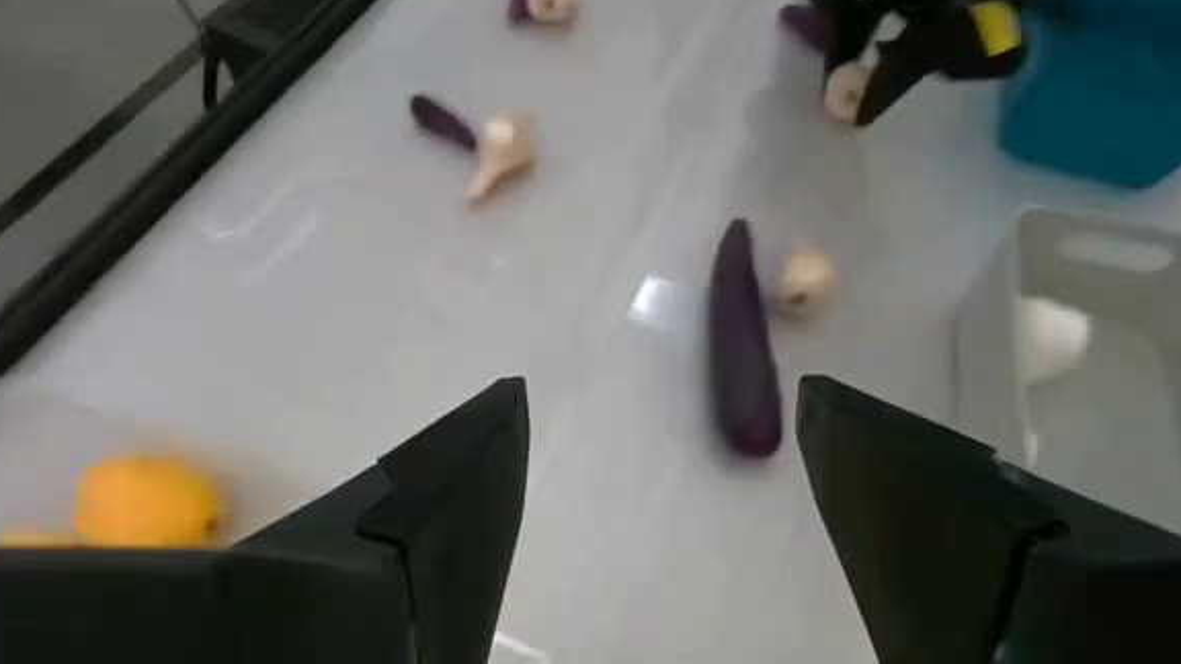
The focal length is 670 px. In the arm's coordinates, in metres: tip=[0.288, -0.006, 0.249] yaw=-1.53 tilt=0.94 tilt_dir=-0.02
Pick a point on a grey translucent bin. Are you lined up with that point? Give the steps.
Grey translucent bin: pixel (1130, 429)
Where the gripper would land if lowered straight down: (580, 632)
Offset right in the image ≈ 0.315 m
Offset up in the image ≈ 0.104 m
Image right, in the arm's axes = (cos(yaw), sin(yaw)) = (cos(-1.53), sin(-1.53)) = (0.041, -0.999)
Image up, in the arm's axes = (-sin(yaw), cos(yaw)) = (0.999, 0.041)
Move = offset right × image right + offset up × image up = 0.315 × (0.041, -0.999) + 0.104 × (0.999, 0.041) = (0.117, -0.310) m
New position = tip + move = (0.288, -0.006) + (0.117, -0.310) = (0.405, -0.316) m
Distance to move = √(0.117² + (-0.310)²) = 0.331 m
Lined up (within 0.02 m)? 0.331 ≥ 0.02, so no
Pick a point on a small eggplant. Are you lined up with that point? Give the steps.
Small eggplant: pixel (743, 365)
Where the gripper would land if lowered straight down: (580, 632)
Offset right in the image ≈ 0.082 m
Offset up in the image ≈ 0.123 m
Image right, in the arm's axes = (cos(yaw), sin(yaw)) = (cos(-1.53), sin(-1.53)) = (0.041, -0.999)
Image up, in the arm's axes = (-sin(yaw), cos(yaw)) = (0.999, 0.041)
Move = offset right × image right + offset up × image up = 0.082 × (0.041, -0.999) + 0.123 × (0.999, 0.041) = (0.126, -0.077) m
New position = tip + move = (0.288, -0.006) + (0.126, -0.077) = (0.414, -0.083) m
Distance to move = √(0.126² + (-0.077)²) = 0.148 m
Lined up (within 0.02 m)? 0.148 ≥ 0.02, so no
